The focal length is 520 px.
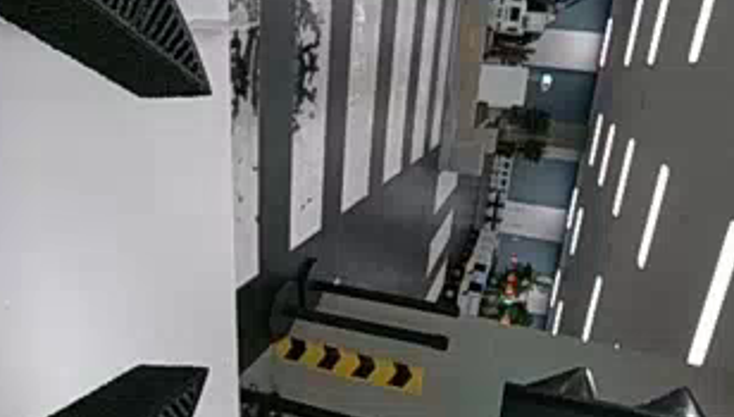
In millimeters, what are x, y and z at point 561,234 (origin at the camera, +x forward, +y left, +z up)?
(14556, -5589, -759)

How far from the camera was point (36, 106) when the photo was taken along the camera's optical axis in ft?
1.344

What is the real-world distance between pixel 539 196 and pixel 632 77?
240.67 inches

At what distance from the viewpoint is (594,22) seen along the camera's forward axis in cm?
1336.3

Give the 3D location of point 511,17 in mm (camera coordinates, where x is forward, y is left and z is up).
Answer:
(8416, -2355, 3101)

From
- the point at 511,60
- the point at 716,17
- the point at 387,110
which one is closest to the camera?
the point at 387,110

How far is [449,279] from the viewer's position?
31.942 feet

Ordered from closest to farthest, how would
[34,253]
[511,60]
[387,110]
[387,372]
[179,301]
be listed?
1. [34,253]
2. [179,301]
3. [387,372]
4. [387,110]
5. [511,60]

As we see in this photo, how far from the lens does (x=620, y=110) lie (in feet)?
31.053

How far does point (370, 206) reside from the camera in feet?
13.192

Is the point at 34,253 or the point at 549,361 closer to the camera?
the point at 34,253

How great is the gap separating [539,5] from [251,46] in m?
8.183

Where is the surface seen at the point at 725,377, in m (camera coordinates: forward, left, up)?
(2.663, -1.958, -0.924)

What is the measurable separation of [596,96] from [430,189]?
29.451ft

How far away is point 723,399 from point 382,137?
273.0 cm

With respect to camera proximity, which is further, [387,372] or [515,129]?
[515,129]

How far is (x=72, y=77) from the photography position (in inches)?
17.19

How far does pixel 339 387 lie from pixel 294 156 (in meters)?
1.223

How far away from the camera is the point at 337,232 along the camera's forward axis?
3394 millimetres

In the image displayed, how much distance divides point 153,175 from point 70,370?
20.1 centimetres

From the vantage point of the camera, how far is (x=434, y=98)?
18.718ft

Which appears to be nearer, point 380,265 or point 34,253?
point 34,253

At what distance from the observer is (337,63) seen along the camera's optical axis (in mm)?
2923
